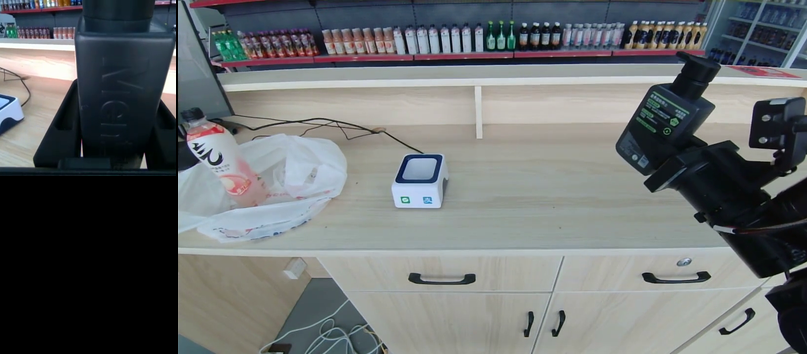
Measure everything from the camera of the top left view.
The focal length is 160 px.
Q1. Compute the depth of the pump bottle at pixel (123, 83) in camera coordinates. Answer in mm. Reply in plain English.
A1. Measured from the camera, the pump bottle at pixel (123, 83) is 64 millimetres away.

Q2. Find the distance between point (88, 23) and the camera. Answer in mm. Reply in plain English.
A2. Point (88, 23) sits 61 millimetres from the camera.

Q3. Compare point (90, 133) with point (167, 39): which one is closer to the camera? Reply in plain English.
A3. Between point (90, 133) and point (167, 39), the lens is nearest to point (167, 39).

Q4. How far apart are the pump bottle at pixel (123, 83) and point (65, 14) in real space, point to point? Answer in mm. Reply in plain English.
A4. Measured point to point, the pump bottle at pixel (123, 83) and point (65, 14) are 2344 millimetres apart.

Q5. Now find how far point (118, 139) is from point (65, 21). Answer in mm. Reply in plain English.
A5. The direct distance between point (65, 21) and point (118, 139) works out to 2351 millimetres.

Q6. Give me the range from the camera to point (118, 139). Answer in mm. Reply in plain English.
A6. The image puts point (118, 139) at a depth of 81 millimetres.

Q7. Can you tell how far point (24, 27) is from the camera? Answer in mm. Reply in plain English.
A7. In this image, the depth of point (24, 27) is roughly 2169 millimetres.

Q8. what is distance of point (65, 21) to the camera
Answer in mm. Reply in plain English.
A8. The camera is separated from point (65, 21) by 2215 millimetres.

